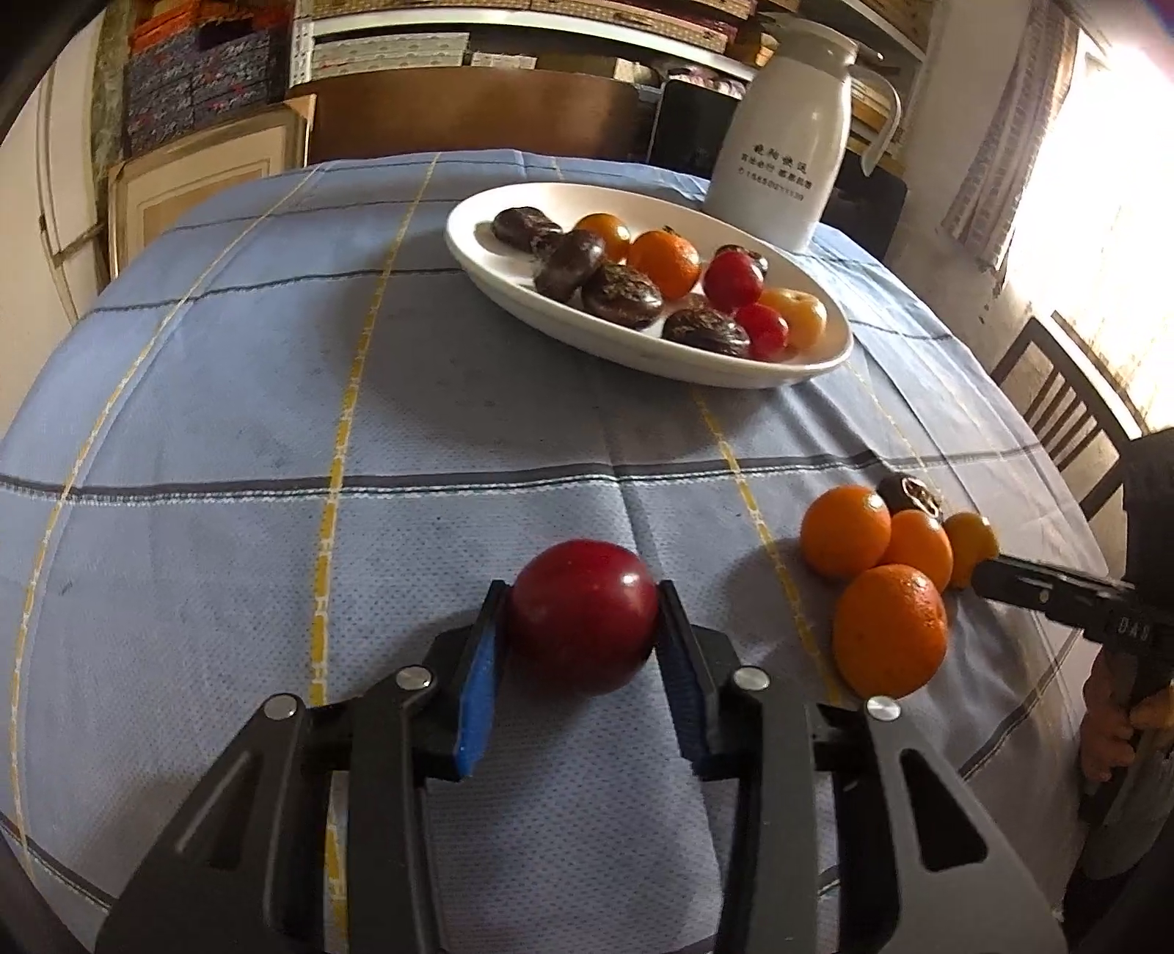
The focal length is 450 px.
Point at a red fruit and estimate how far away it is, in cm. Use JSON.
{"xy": [580, 610], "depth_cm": 9.8}
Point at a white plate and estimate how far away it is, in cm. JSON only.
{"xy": [475, 213], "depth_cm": 24.4}
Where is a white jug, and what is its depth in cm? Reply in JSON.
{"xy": [780, 157], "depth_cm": 34.8}
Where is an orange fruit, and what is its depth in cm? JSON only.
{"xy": [845, 525], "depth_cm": 13.8}
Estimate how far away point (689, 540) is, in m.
0.157
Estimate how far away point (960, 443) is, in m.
0.254
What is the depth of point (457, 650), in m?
0.090
